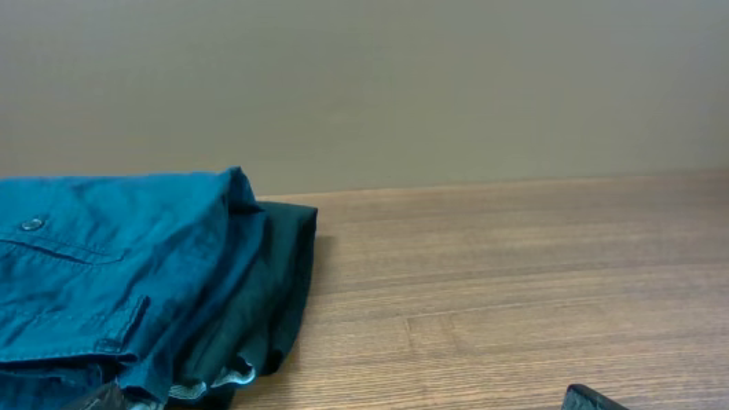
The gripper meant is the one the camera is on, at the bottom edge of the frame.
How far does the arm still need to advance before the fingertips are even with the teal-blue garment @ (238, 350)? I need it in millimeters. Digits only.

157

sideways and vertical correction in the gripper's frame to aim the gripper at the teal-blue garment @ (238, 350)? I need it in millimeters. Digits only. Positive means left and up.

+70, -112

